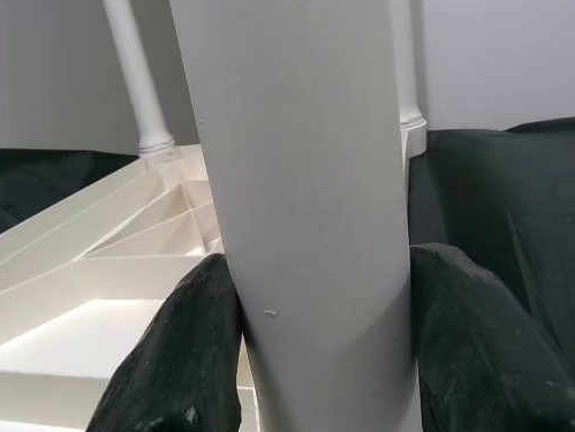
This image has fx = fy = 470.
What's the length of the vector from the spot at (288, 412) to the spot at (247, 95)?
A. 5.7 cm
B. 3.3 cm
-> A. 5.7 cm
Looking at this photo, what's the depth of the spot at (293, 279)?
A. 11.1 cm
B. 5.1 cm
C. 7.5 cm
D. 16.6 cm
-> C. 7.5 cm
Tell me the distance from the viewpoint to the spot at (247, 95).
A. 3.8 cm
B. 6.9 cm
-> B. 6.9 cm
